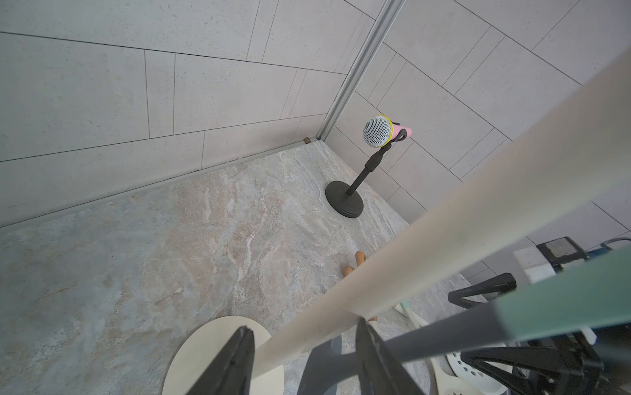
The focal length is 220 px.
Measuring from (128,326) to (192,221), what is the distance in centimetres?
15.5

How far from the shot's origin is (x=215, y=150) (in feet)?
1.525

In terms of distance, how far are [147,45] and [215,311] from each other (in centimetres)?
32.2

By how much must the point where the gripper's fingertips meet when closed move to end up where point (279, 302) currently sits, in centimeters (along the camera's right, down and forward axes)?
(-4.3, 9.0, 25.3)

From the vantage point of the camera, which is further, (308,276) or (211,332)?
(308,276)

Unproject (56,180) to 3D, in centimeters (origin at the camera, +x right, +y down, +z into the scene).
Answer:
(-32.3, -3.3, 28.4)

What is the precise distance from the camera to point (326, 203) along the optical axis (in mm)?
548

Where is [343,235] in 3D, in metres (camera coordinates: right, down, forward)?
(0.084, 0.062, 0.508)

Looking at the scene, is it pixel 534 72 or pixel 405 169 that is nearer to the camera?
pixel 534 72

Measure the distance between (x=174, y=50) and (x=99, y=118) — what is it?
4.88 inches

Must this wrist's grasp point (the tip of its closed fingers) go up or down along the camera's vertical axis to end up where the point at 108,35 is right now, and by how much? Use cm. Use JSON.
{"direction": "up", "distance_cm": 22.1}

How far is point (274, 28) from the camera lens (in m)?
0.370

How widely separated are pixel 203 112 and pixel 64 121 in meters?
0.172

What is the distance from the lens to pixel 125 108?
291 mm

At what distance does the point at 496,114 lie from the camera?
52.4 centimetres

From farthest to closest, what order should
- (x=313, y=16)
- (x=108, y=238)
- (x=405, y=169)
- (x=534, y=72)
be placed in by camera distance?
(x=405, y=169) > (x=534, y=72) > (x=313, y=16) > (x=108, y=238)

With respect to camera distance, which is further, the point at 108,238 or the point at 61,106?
the point at 108,238

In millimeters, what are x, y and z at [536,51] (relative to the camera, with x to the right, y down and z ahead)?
(474, -301, 456)

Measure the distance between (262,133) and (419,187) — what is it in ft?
1.593

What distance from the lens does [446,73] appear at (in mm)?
548

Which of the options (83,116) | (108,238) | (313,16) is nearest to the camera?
(83,116)

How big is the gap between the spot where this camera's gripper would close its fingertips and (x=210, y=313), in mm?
253

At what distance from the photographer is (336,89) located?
0.658 meters

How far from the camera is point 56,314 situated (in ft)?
0.766

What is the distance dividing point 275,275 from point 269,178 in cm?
21.8

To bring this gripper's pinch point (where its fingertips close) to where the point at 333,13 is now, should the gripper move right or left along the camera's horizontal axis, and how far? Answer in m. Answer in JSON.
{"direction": "right", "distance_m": 0.054}

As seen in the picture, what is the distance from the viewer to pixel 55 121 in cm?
24.7
